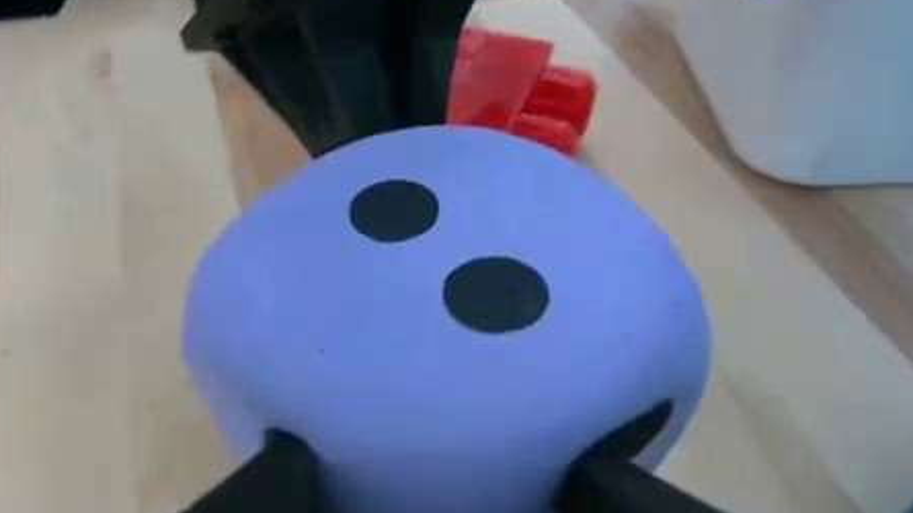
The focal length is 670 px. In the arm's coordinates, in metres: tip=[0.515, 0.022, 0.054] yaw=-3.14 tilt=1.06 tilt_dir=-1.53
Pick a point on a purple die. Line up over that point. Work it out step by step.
Purple die: at (448, 310)
Going straight down, the gripper lands at: (439, 458)
Gap right in the picture ≈ 0.002 m
Gap up in the picture ≈ 0.011 m
Picture right, in the arm's axes = (cos(yaw), sin(yaw)) = (cos(-3.14), sin(-3.14)) = (-1.000, -0.002)
Picture up, in the arm's axes = (-sin(yaw), cos(yaw)) = (0.002, -1.000)
Move = gap right × picture right + gap up × picture up = 0.002 × (-1.000, -0.002) + 0.011 × (0.002, -1.000) = (-0.002, -0.011) m
Goal = tip + move = (0.515, 0.022) + (-0.002, -0.011) = (0.513, 0.011) m
Distance to move = √((-0.002)² + (-0.011)²) = 0.011 m
Lined up to begin with (within 0.02 m)? 0.011 < 0.02, so yes
